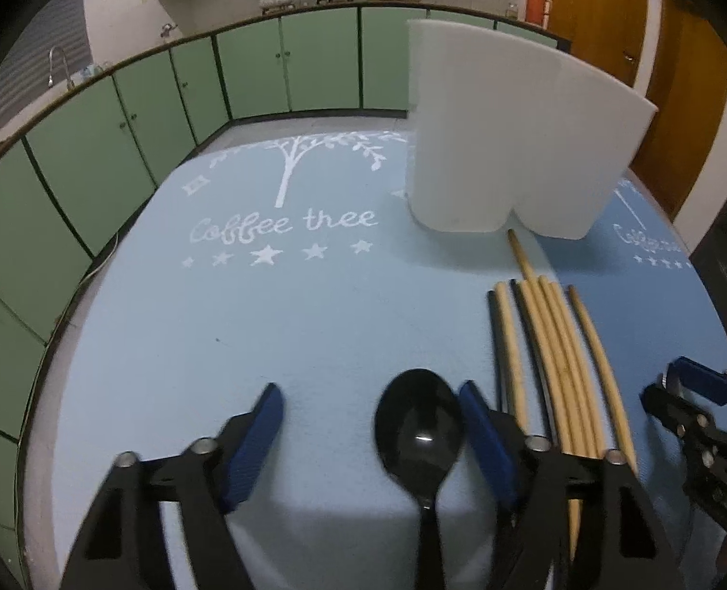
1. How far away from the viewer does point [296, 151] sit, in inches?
The depth is 9 inches.
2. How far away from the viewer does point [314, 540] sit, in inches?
The depth is 3 inches.
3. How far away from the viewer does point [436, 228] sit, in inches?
The depth is 7 inches.
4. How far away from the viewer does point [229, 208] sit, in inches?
The depth is 8 inches.
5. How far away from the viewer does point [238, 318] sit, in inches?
The depth is 6 inches.
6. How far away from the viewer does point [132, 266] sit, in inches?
The depth is 7 inches.
